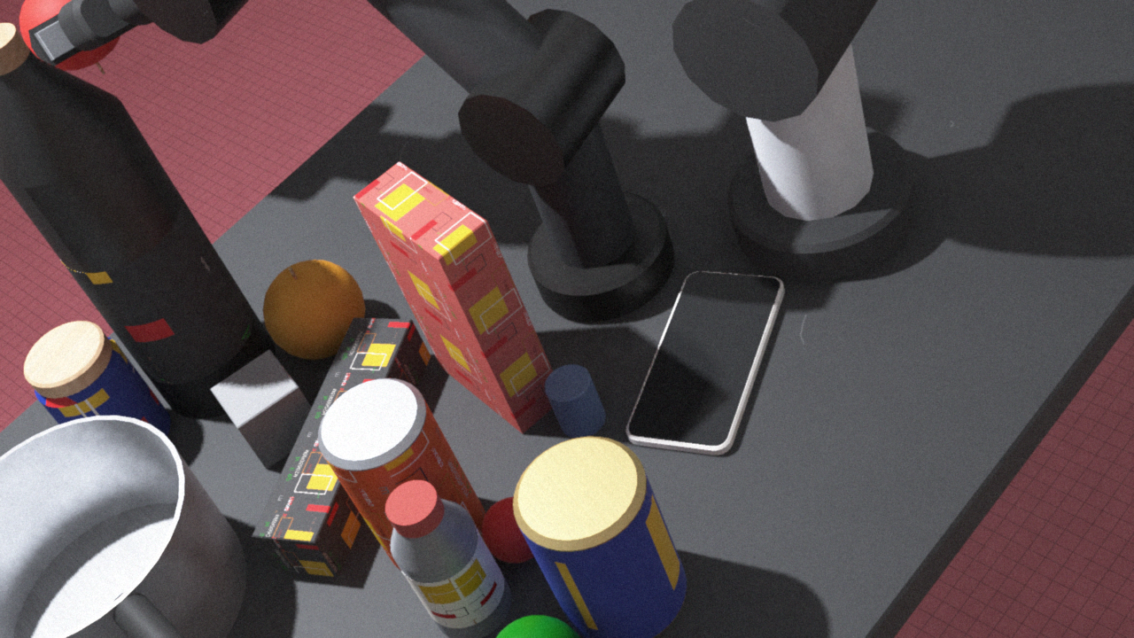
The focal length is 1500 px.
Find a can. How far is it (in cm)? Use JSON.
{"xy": [601, 539], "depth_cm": 77.9}
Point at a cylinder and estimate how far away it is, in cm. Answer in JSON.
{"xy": [575, 400], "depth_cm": 94.1}
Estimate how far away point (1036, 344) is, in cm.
92.0
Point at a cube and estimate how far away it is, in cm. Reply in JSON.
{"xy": [265, 407], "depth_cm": 99.7}
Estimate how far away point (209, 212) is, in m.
2.82
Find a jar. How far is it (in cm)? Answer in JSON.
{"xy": [89, 377], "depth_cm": 99.6}
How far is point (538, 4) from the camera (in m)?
1.30
